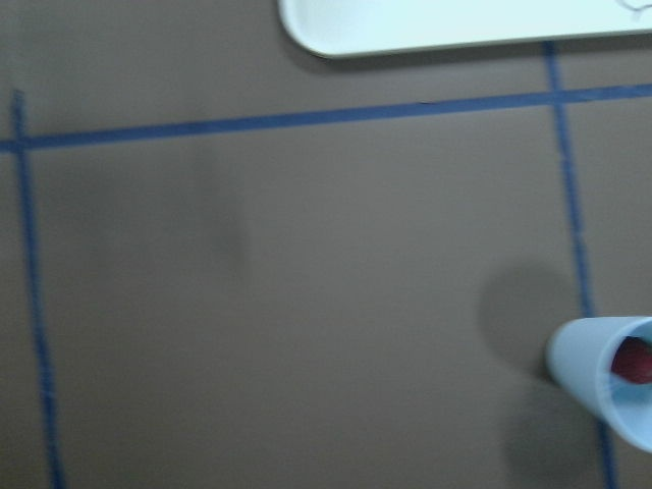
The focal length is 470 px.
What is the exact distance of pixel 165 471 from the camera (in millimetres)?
332

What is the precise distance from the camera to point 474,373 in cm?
34.1

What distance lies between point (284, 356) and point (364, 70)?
0.706ft

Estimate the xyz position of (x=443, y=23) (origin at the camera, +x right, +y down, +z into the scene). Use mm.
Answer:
(86, -164, 348)

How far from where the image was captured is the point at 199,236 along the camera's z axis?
0.34 metres

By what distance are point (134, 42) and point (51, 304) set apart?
0.646 feet

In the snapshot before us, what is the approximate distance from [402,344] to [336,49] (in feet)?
0.72

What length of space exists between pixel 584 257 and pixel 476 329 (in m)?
0.10

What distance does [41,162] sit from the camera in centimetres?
33.7

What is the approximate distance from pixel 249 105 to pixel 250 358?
0.597 feet

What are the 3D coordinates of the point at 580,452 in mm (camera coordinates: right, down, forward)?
(183, 149, 341)

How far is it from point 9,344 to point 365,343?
0.821 feet

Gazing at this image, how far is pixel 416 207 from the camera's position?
34.5 centimetres

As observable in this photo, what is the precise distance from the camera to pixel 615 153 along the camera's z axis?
351 mm

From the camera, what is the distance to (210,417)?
1.098ft

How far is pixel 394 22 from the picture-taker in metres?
0.35

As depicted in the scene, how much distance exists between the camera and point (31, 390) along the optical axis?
33.1cm

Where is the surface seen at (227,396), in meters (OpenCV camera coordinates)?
(-0.070, 0.106, 0.336)
